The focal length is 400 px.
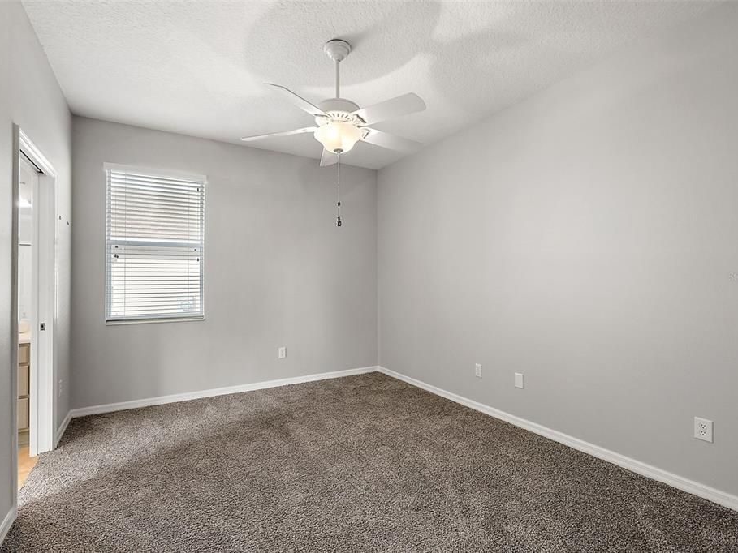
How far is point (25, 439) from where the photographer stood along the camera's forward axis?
2.98 meters

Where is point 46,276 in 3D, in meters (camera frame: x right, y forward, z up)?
(-2.23, 2.72, 0.00)

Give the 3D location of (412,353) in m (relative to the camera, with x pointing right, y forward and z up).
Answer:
(0.49, 4.62, -0.89)

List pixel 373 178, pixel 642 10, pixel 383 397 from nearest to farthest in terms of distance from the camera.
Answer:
1. pixel 642 10
2. pixel 383 397
3. pixel 373 178

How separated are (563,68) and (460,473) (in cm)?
279

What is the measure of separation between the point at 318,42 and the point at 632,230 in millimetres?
2275

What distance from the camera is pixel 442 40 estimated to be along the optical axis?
8.06 feet

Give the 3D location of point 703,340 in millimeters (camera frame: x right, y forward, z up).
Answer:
(1839, 2258, -351)

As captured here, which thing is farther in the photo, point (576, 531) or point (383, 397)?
point (383, 397)

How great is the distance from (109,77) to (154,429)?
8.75 ft

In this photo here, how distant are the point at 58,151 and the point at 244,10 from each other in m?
1.83

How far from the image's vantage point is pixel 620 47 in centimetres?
258

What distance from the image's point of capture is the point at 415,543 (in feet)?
5.98

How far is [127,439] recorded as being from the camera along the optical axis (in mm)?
2961

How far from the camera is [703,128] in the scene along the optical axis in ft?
7.41

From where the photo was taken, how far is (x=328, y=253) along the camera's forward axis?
4805 mm

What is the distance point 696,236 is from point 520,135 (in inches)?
59.6

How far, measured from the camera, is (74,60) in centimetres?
258

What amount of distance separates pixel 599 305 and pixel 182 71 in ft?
10.7

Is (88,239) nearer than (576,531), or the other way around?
(576,531)

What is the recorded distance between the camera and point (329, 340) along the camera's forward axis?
4817 mm

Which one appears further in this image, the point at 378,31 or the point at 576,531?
the point at 378,31

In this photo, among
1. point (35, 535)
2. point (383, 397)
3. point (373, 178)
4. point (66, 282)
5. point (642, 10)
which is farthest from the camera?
point (373, 178)
